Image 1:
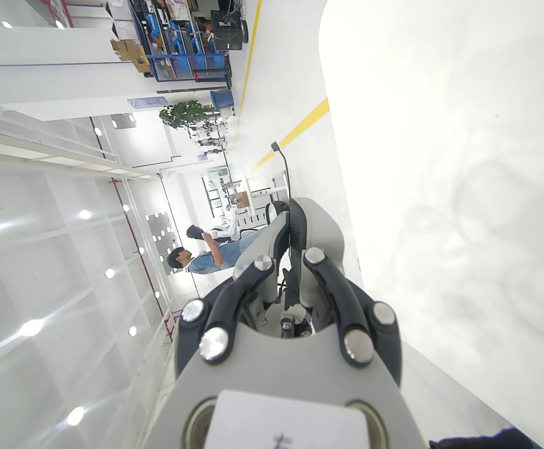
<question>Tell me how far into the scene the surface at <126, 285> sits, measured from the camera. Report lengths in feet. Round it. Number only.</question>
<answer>16</answer>
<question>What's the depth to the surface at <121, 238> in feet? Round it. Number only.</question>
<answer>17</answer>
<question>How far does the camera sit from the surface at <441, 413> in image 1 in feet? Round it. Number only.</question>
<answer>4</answer>
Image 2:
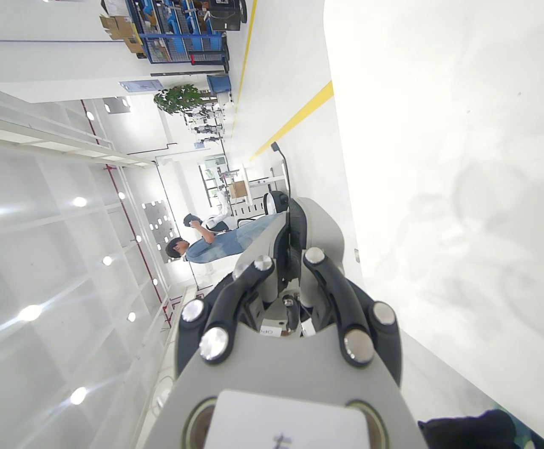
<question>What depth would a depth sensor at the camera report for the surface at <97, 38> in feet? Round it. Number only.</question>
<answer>12</answer>
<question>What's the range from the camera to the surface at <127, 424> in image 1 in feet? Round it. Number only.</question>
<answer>12</answer>
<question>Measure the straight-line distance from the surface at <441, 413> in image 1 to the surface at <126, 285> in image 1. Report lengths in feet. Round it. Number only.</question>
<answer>21</answer>
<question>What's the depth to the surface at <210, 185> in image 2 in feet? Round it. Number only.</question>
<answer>21</answer>
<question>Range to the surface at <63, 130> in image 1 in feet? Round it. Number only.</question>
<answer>14</answer>
